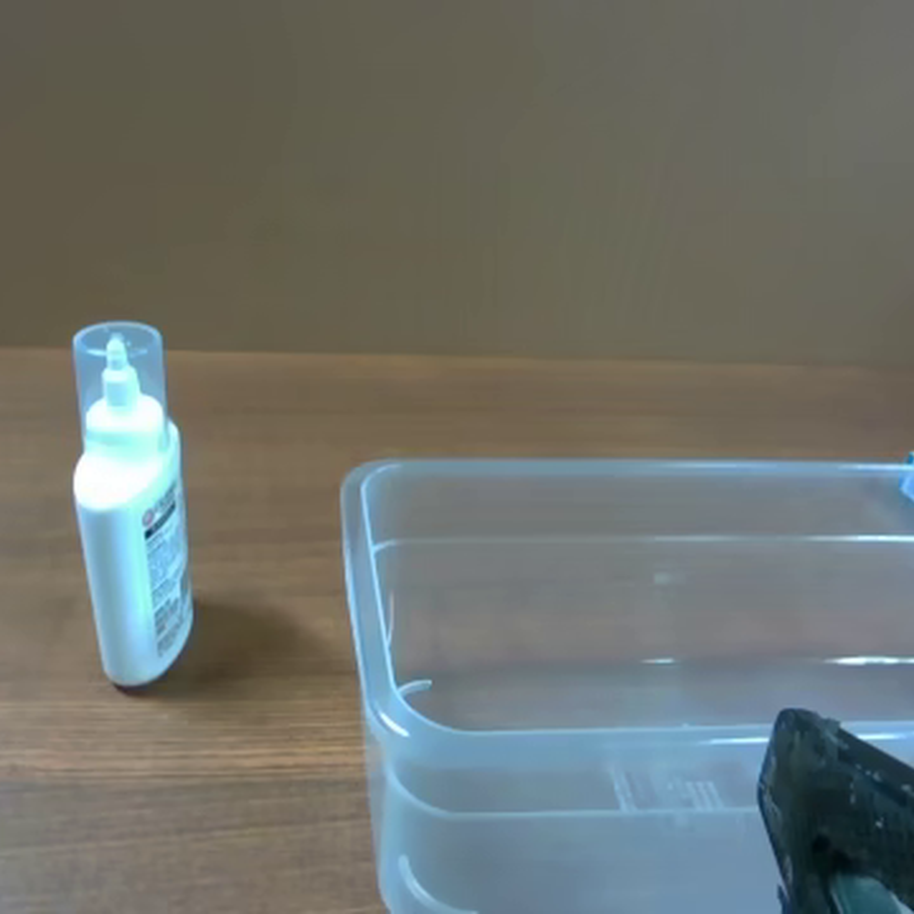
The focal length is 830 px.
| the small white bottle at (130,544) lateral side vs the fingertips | left |
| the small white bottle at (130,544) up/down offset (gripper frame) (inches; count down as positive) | 3.3 |
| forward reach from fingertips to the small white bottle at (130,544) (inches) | 7.0 |
